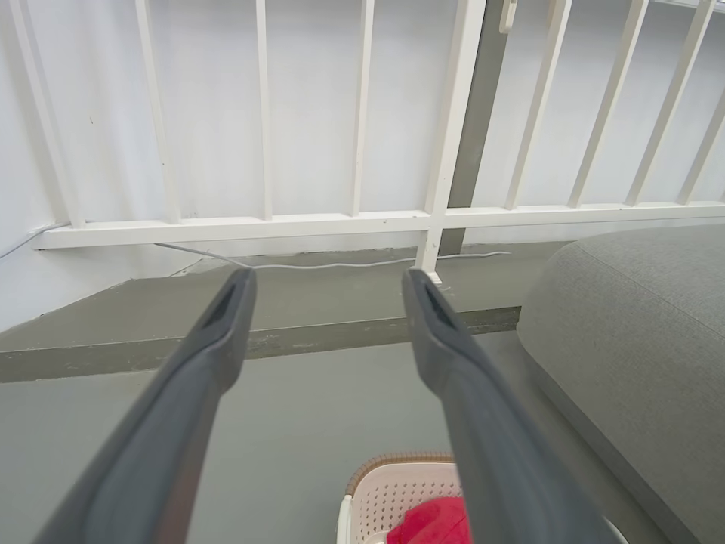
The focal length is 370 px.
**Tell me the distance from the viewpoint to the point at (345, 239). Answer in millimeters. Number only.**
1098

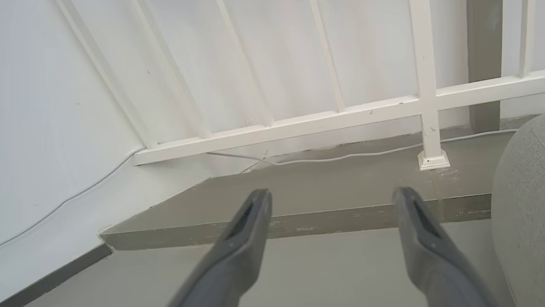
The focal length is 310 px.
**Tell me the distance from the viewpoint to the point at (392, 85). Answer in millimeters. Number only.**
915

